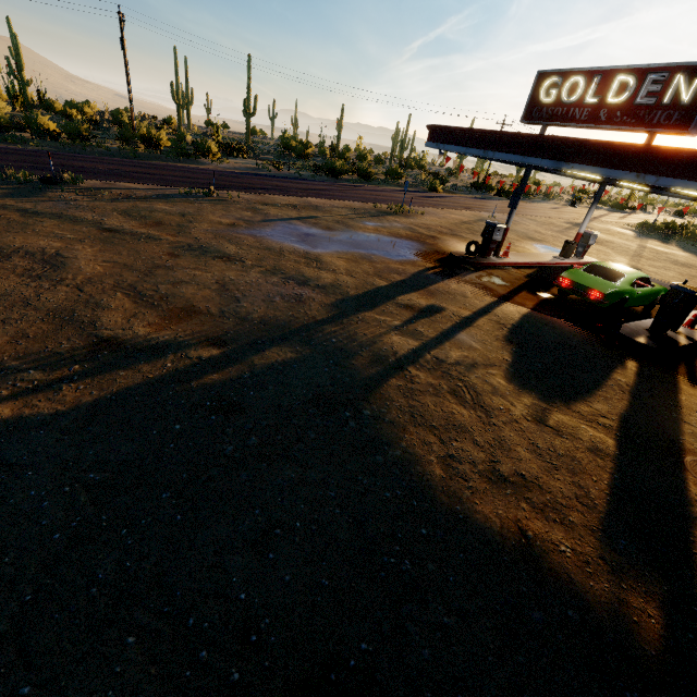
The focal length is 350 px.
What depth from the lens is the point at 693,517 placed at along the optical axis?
4922mm

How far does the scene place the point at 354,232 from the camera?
1652cm

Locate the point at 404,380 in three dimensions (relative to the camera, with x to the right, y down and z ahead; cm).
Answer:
(109, 63, 679)

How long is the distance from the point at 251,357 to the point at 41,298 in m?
4.68

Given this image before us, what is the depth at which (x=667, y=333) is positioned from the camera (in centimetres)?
1085

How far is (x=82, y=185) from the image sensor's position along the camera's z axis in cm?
1534

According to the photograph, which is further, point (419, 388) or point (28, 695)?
point (419, 388)

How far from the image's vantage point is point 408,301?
33.4ft

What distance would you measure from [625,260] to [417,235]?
597 inches

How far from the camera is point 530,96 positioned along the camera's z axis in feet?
41.1

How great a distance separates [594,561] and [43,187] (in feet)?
66.4

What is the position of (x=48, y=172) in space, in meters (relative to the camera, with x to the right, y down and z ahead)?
(-13.86, -8.12, 16.09)

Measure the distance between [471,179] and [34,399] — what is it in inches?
2914

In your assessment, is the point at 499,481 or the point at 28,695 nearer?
the point at 28,695

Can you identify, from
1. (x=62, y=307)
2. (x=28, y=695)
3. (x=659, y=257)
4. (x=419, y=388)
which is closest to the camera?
(x=28, y=695)

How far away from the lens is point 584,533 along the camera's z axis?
4438mm

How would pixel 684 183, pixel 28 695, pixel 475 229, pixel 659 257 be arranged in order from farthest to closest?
pixel 659 257 → pixel 475 229 → pixel 684 183 → pixel 28 695

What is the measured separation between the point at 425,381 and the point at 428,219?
18311 millimetres

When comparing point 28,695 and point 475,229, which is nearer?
point 28,695

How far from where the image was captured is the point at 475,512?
4.50 meters

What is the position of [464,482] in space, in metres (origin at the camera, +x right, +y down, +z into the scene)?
(1.64, 1.90, 4.92)

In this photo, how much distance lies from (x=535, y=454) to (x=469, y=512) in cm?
184

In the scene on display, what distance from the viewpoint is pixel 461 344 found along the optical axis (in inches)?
333
